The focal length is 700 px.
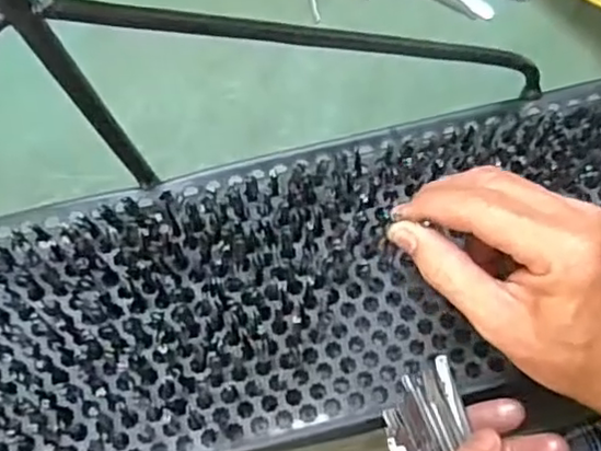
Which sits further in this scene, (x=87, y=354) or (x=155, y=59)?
(x=155, y=59)

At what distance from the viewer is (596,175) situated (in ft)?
1.176

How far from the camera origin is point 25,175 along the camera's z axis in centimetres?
47.5

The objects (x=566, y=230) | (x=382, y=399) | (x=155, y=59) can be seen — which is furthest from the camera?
(x=155, y=59)

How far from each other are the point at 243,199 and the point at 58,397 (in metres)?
0.128

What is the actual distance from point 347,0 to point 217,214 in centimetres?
19.6

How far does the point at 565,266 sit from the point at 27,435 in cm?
25.5

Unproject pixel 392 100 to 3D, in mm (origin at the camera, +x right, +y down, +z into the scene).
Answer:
(60, -81, 448)

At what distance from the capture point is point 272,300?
0.354 m

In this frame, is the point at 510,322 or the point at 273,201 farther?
the point at 273,201

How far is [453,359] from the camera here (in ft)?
1.124

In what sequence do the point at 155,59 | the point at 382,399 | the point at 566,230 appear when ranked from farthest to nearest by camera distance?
1. the point at 155,59
2. the point at 382,399
3. the point at 566,230

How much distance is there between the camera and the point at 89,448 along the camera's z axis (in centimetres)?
34.0

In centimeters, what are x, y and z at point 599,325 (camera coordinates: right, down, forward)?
(11.9, 4.0, 26.9)

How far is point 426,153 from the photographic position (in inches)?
14.29

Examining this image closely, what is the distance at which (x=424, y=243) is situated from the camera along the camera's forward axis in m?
0.295

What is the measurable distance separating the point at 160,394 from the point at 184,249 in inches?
2.82

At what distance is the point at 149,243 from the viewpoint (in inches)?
14.30

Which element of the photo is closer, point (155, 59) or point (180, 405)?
point (180, 405)

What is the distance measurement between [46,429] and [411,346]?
17.6cm

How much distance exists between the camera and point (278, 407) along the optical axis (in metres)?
0.340

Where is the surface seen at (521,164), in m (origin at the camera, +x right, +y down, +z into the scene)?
(0.118, -0.032, 0.361)

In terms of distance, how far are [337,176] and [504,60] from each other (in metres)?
0.102
